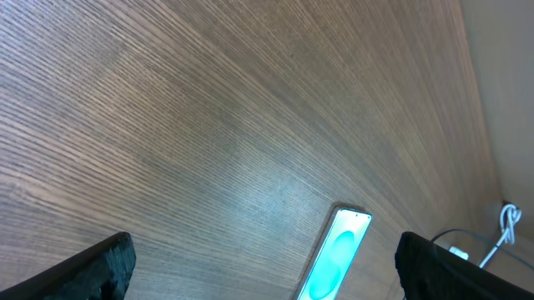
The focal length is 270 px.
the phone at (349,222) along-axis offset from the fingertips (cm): 17.1
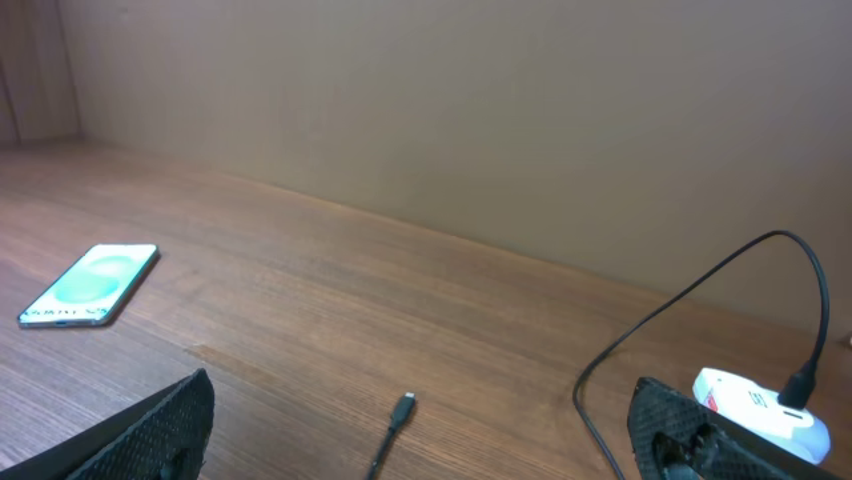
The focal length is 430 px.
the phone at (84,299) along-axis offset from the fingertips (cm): 26.2
